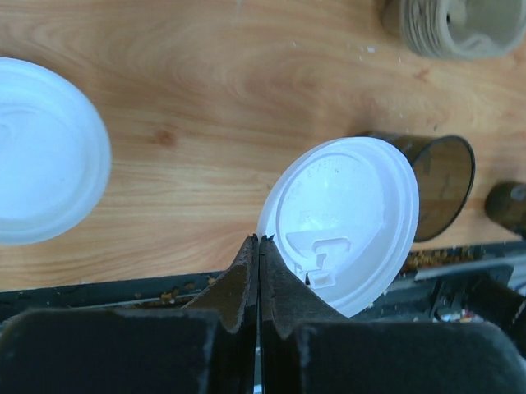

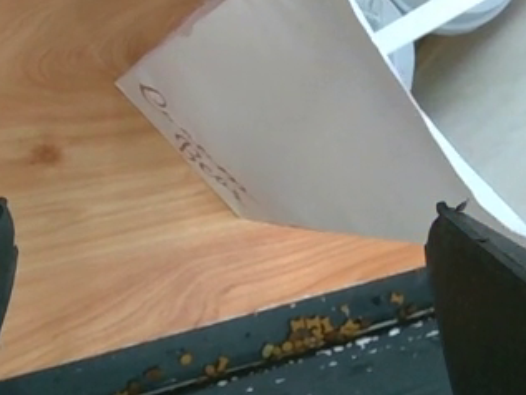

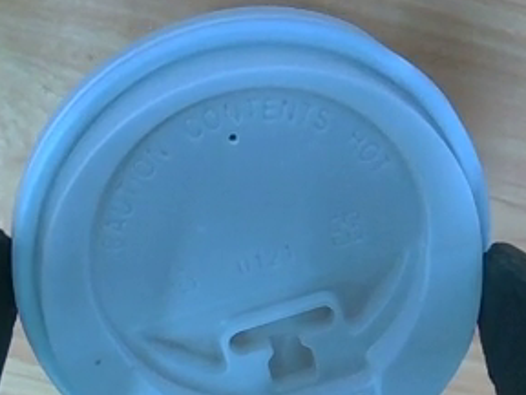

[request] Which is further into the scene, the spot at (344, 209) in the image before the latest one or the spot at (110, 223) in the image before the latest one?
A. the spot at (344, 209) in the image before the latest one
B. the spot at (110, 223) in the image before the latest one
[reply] B. the spot at (110, 223) in the image before the latest one
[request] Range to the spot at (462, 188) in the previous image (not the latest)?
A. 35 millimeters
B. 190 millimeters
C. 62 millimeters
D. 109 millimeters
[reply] B. 190 millimeters
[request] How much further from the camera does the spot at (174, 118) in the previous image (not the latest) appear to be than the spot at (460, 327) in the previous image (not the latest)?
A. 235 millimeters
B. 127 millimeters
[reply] A. 235 millimeters
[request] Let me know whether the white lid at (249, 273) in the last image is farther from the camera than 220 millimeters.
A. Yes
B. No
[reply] B. No
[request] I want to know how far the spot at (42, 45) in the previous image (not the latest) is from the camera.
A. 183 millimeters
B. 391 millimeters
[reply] B. 391 millimeters
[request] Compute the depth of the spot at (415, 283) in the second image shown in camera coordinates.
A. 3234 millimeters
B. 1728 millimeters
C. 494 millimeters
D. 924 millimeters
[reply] C. 494 millimeters
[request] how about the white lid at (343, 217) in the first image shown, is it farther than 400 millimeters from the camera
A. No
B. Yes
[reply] A. No
